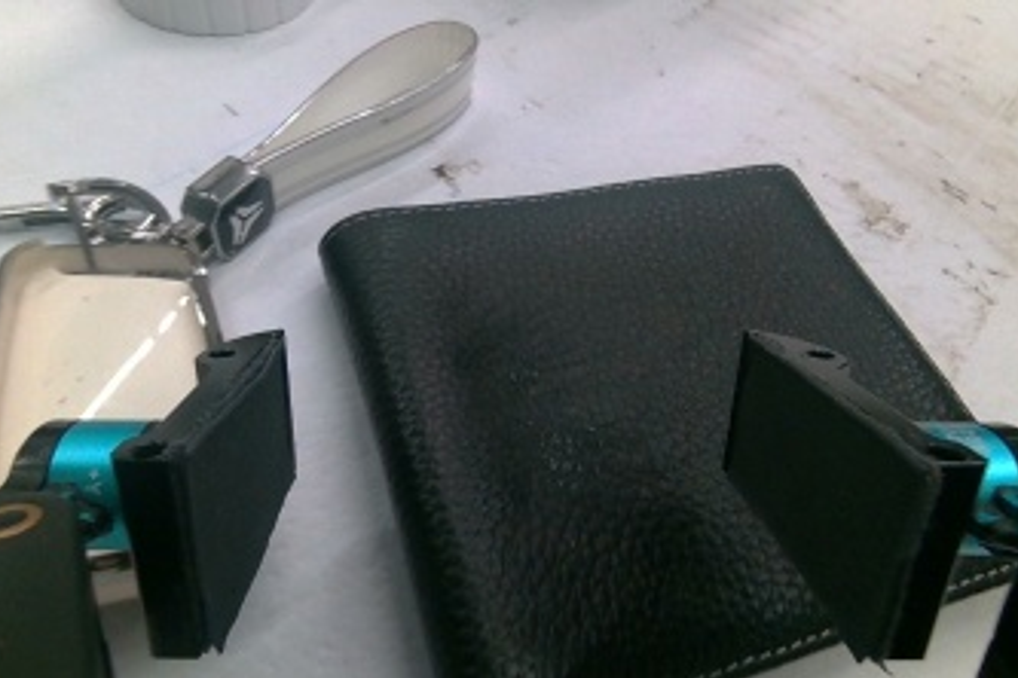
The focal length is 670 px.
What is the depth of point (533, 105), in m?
0.18
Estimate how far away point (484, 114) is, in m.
0.18
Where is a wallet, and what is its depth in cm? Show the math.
Position in the image: (548, 313)
Endpoints: (604, 186), (737, 676)
Size in the image = sqrt((737 - 604)^2 + (676 - 186)^2) = 508 px
Real size: about 9.7 cm
Distance from the camera = focal length * real size / size in the image = 670 * 9.7 / 508 = 12.8 cm
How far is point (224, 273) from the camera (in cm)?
14.1
